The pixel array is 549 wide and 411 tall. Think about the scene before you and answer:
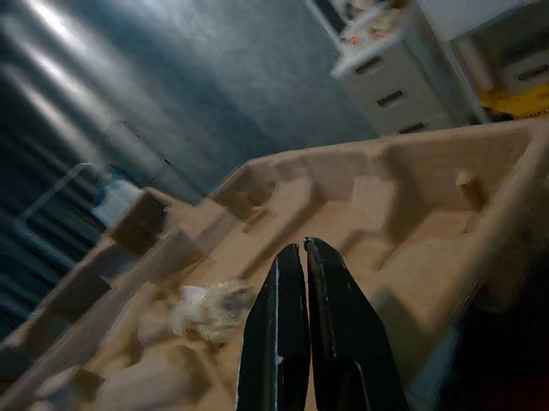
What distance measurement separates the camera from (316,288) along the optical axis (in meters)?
0.082

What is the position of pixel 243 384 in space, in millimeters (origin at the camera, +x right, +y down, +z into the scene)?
(-6, 36, 67)

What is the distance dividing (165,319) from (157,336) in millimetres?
14

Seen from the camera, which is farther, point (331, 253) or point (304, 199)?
point (304, 199)

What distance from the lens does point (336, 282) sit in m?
0.081

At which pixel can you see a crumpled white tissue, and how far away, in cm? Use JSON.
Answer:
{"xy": [206, 310], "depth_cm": 20.9}

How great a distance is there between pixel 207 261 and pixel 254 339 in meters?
0.238

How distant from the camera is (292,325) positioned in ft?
0.235

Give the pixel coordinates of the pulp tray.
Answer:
(360, 205)

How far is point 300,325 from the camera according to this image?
0.072 metres

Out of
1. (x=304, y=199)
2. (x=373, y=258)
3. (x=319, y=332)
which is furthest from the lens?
(x=304, y=199)

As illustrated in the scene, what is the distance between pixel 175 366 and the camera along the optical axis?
169 millimetres

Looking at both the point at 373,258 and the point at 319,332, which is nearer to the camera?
the point at 319,332

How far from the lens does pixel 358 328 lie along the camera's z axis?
0.231ft

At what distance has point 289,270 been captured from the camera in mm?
87

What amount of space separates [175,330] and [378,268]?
13.5 centimetres

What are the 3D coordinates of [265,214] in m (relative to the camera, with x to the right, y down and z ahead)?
(-0.008, 0.012, 0.309)

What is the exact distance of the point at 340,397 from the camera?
6.8cm
